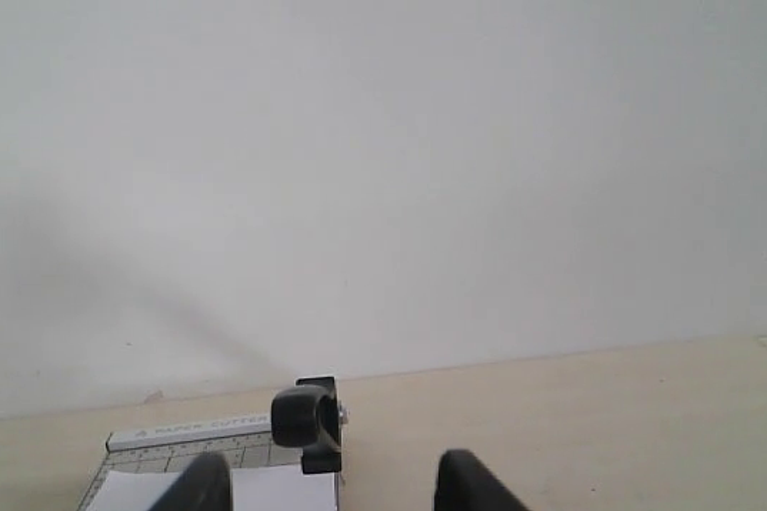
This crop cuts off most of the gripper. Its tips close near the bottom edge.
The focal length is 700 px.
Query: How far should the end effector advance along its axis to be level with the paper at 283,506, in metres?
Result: 0.293 metres
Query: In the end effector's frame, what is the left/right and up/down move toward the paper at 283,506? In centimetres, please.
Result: Left by 3.1 centimetres, then down by 21.3 centimetres
